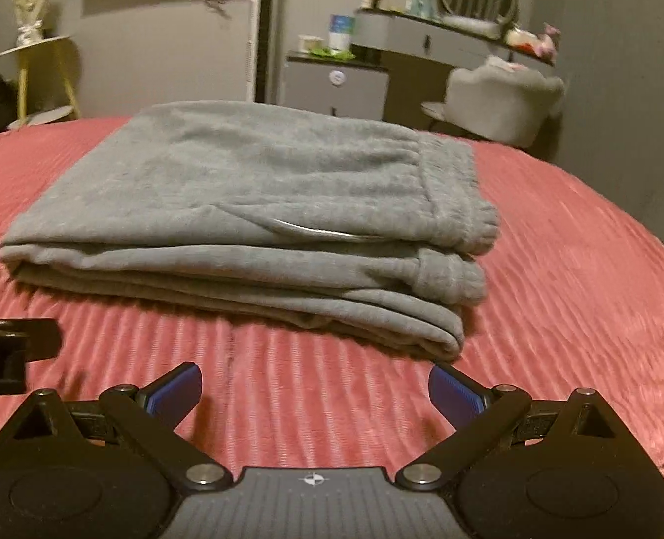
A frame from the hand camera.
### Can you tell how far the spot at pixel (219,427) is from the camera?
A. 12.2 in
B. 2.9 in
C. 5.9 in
C

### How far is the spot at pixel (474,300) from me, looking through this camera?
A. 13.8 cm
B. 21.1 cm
B

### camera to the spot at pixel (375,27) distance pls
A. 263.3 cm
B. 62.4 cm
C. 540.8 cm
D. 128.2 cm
D

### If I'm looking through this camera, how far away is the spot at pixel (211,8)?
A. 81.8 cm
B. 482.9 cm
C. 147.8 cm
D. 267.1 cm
C

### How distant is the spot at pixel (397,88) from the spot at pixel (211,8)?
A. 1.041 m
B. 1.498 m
A

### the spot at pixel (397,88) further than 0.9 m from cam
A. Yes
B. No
A

